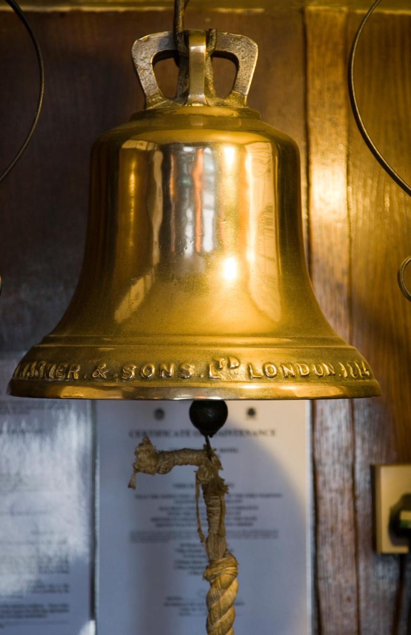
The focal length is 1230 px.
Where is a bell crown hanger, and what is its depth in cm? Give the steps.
Pixel: (196, 67)
Edges: (135, 67), (254, 67)
Size in the image = 254 - 135 = 119 px
Physical size ~ 10.3 cm
Distance from the camera = focal length * physical size / size in the image = 1230 * 10.3 / 119 = 106.5 cm
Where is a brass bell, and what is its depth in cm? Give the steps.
Pixel: (195, 256)
Edges: (190, 398), (200, 30)
Size in the image = sqrt((200 - 190)**2 + (398 - 30)**2) = 368 px
Physical size ~ 30.4 cm
Distance from the camera = focal length * physical size / size in the image = 1230 * 30.4 / 368 = 101.6 cm
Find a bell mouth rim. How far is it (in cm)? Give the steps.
Pixel: (195, 391)
Edges: (7, 391), (381, 391)
Size in the image = 381 - 7 = 374 px
Physical size ~ 28.5 cm
Distance from the camera = focal length * physical size / size in the image = 1230 * 28.5 / 374 = 93.7 cm
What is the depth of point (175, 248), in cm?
100.9
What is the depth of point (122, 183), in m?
1.039
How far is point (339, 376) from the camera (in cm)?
97.7
